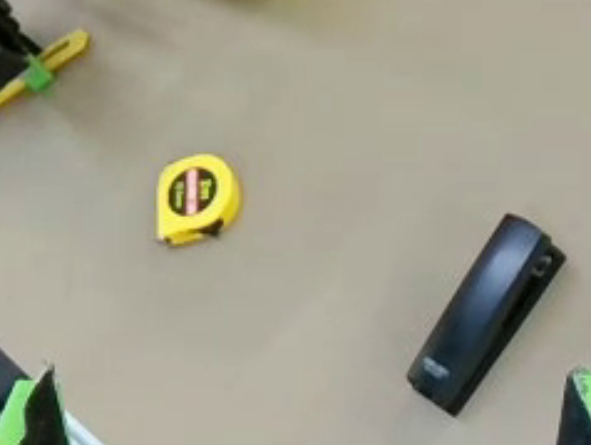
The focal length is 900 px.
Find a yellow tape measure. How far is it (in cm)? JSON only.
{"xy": [199, 197], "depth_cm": 62.9}
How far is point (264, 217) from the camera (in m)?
0.625
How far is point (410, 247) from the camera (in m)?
0.574
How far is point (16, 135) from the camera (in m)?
0.756
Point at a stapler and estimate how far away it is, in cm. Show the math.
Position in the image: (520, 259)
Edge pixels: (425, 397), (541, 229)
Size in pixels = √((541 − 425)² + (397 − 229)²) = 204 px
Actual size ≈ 11.4 cm
Depth = focal length × actual size / size in pixels = 900 × 11.4 / 204 = 50.3 cm
